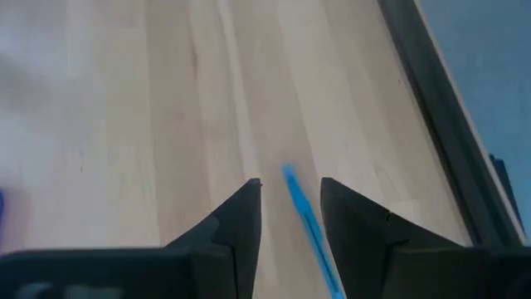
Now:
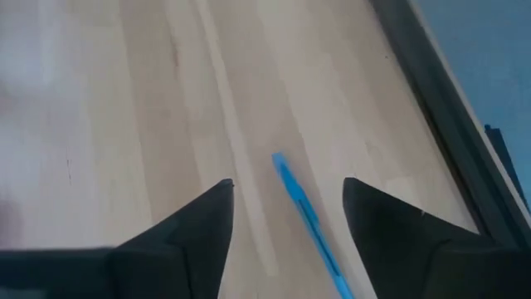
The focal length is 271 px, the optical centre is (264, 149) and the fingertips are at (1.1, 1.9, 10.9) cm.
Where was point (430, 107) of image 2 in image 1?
[436, 126]
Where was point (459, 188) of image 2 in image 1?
[461, 213]
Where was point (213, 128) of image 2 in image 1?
[226, 133]
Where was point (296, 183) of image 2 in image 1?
[303, 196]
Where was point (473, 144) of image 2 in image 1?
[478, 170]
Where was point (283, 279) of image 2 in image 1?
[282, 290]
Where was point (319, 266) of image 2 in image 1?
[319, 281]
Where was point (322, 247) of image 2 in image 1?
[324, 263]
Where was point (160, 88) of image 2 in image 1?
[177, 90]
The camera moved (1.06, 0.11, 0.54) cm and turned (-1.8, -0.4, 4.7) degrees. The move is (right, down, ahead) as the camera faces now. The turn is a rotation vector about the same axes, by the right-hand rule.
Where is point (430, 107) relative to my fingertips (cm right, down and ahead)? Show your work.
Same point in image 1: (436, 126)
Lens distortion: small
Without the rotation = (436, 126) rotated by (1.8, 0.4, -4.7) degrees = (437, 103)
Shift in x = 437 - 430 = 7 px, too small to triangulate
Estimated depth ≈ 21.9 cm
Right of the camera = (x - centre x) * depth / focal length = (430 - 264) * 21.9 / 271 = 13.4 cm
Down from the camera = (y - centre y) * depth / focal length = (107 - 149) * 21.9 / 271 = -3.4 cm
From the fingertips = (right, down, depth) - fingertips = (13.4, -3.4, 21.9) - (1.1, 1.9, 10.9) = (12.3, -5.3, 11.0) cm
Between the fingers? no
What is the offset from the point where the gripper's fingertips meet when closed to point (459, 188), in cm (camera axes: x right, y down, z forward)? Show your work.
Same point in image 1: (461, 213)
Lens distortion: small
Without the rotation = (461, 213) rotated by (1.8, 0.4, -4.7) degrees = (467, 188)
Shift in x = 467 - 459 = 8 px, too small to triangulate
Estimated depth ≈ 20.2 cm
Right of the camera ≈ 14.7 cm
Down from the camera ≈ 2.9 cm
From the fingertips = (right, down, depth) - fingertips = (14.7, 2.9, 20.2) - (1.1, 1.9, 10.9) = (13.6, 1.0, 9.3) cm
Between the fingers? no
